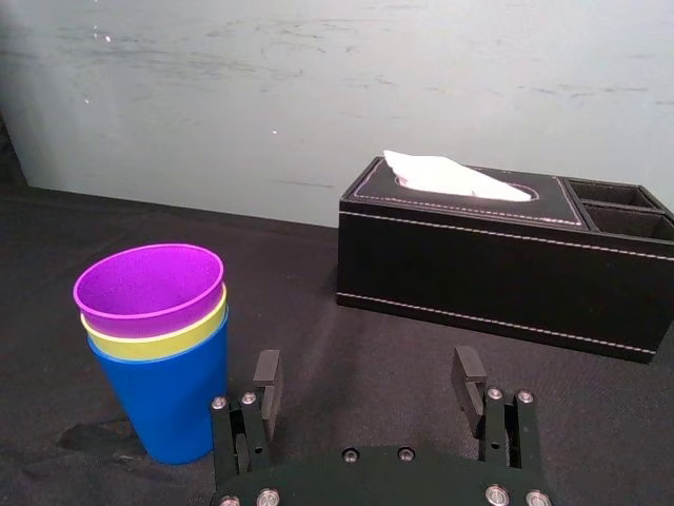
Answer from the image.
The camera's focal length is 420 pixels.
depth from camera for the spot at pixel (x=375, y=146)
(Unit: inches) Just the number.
26.9
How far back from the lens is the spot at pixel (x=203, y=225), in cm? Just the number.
48.2
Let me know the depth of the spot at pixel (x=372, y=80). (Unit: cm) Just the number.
63.6
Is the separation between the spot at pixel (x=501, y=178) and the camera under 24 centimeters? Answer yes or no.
No
